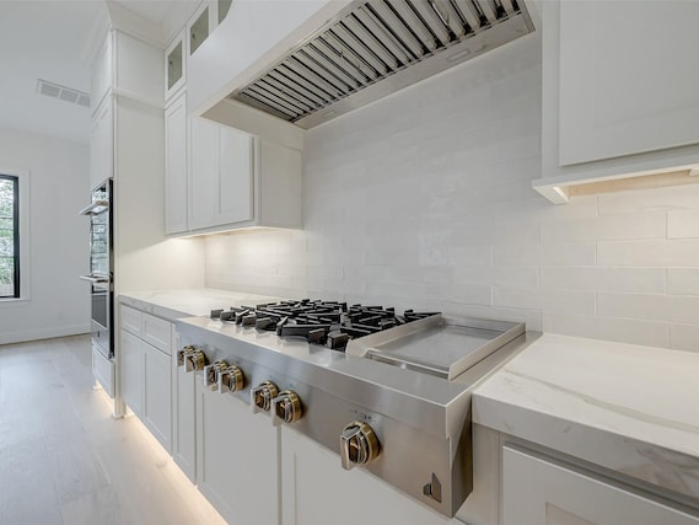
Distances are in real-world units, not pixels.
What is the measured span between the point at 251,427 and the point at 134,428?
1736 millimetres

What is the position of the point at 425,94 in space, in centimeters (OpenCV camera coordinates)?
(30, -67, 132)

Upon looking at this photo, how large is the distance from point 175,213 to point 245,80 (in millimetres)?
1470

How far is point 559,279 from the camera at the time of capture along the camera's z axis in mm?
1022

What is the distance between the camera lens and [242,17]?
43.3 inches

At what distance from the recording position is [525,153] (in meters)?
1.08

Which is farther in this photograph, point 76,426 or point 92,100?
point 92,100

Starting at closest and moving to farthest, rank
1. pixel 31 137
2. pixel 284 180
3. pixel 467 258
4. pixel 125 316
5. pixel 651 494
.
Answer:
pixel 651 494, pixel 467 258, pixel 284 180, pixel 125 316, pixel 31 137

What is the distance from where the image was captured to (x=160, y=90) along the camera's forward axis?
8.02ft

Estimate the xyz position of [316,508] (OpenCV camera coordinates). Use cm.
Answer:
(-8, 62, 84)

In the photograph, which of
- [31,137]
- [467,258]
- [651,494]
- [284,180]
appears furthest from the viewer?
[31,137]

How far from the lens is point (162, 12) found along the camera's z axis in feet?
7.44

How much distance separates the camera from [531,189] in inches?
41.9

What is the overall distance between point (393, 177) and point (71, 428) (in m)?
2.65

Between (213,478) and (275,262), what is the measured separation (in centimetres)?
111

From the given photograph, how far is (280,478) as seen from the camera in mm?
952

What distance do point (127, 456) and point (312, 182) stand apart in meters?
1.89

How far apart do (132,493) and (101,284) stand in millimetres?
1486

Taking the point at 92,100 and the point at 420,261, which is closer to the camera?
the point at 420,261

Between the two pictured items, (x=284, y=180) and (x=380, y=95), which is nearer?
(x=380, y=95)

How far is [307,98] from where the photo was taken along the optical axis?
1.49 metres

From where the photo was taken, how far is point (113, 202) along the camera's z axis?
2.27 meters

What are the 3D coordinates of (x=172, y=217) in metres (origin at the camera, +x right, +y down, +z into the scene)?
(-1.25, -0.32, 2.36)
